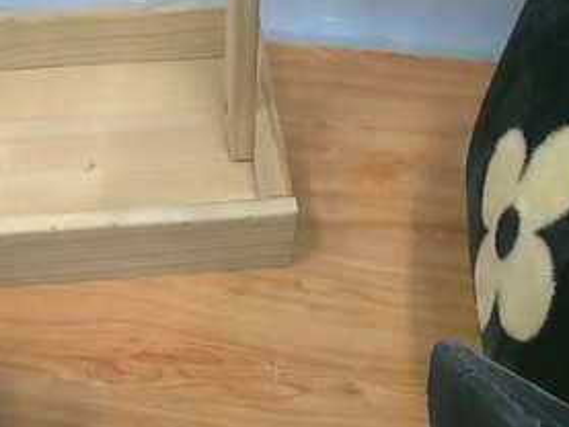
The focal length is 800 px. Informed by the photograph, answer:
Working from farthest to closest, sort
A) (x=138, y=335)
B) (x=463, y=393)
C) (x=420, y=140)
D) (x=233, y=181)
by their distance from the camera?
(x=420, y=140), (x=233, y=181), (x=138, y=335), (x=463, y=393)

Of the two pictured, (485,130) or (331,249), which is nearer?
(485,130)

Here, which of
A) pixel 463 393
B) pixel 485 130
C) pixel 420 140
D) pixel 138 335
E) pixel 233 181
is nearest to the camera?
pixel 463 393

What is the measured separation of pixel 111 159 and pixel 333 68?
210 mm

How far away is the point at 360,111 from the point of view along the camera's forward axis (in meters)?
0.647

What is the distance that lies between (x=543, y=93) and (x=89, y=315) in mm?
298

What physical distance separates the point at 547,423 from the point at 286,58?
606 millimetres

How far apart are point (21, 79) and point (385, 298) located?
34.3 centimetres

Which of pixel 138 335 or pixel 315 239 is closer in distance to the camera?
pixel 138 335

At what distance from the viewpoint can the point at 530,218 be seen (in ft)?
1.130

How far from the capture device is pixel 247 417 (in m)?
0.461

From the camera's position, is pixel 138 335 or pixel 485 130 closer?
pixel 485 130

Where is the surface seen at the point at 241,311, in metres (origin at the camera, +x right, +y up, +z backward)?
(-0.028, -0.063, -0.511)

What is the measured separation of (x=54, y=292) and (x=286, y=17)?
1.139 feet

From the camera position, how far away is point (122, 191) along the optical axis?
566 millimetres

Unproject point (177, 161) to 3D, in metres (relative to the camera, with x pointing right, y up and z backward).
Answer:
(-0.080, 0.038, -0.590)

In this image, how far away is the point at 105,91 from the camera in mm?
636

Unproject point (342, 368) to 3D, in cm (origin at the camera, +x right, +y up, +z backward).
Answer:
(3.4, -9.5, -48.7)

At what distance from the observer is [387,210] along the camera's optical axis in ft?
1.895

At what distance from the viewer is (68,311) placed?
501 millimetres

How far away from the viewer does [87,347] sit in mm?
484

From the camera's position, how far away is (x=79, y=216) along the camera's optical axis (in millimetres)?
487

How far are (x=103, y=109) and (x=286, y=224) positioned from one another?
20.2 cm
